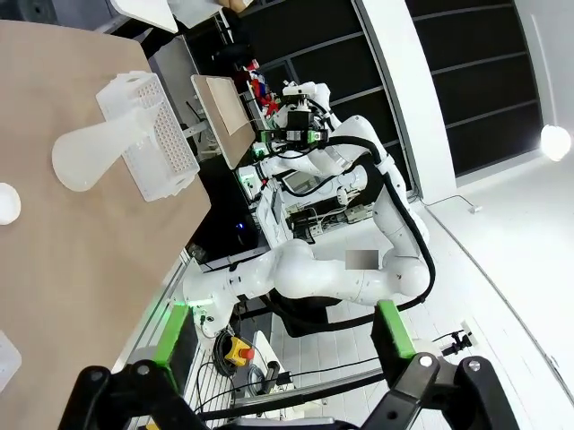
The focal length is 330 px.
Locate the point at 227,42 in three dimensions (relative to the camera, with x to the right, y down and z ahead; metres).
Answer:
(-0.801, -2.425, 3.913)

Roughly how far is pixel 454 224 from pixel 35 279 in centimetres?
446.1

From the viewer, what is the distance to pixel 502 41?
3.790 meters

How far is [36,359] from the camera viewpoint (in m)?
0.281

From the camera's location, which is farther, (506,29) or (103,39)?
(506,29)

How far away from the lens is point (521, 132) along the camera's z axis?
437.7cm

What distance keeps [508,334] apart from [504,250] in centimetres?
123.6

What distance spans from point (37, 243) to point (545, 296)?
11.259 ft

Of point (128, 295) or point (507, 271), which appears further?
point (507, 271)

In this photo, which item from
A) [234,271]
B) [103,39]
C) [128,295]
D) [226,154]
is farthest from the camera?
[226,154]

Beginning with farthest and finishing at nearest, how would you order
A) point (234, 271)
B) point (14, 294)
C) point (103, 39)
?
1. point (234, 271)
2. point (103, 39)
3. point (14, 294)

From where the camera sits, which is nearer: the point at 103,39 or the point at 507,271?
the point at 103,39

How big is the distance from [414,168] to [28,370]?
5.235m

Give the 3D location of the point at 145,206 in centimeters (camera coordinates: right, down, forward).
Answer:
(-30.5, -3.0, 66.0)

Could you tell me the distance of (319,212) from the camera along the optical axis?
510.0 cm

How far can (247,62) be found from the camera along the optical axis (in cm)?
391.4

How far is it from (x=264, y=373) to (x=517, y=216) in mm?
3912

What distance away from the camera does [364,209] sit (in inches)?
196.76

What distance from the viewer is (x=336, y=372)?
2.660m

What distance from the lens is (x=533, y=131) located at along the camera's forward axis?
170.84 inches

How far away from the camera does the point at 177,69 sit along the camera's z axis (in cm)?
384.0

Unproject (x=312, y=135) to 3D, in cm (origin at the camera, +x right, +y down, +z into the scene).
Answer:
(5.8, -18.7, 69.8)

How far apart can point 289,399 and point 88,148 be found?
62.1cm
